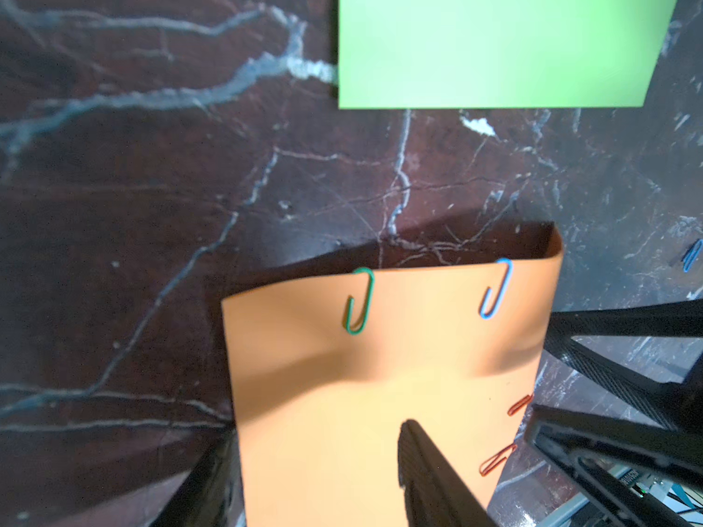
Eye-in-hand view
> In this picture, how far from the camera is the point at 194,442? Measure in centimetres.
8.8 centimetres
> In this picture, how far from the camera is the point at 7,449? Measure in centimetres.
6.3 centimetres
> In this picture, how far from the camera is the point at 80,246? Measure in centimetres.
5.8 centimetres
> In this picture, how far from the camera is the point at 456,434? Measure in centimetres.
15.2 centimetres
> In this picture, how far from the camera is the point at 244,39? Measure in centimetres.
6.1 centimetres
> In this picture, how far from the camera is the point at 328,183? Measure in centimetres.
8.2 centimetres
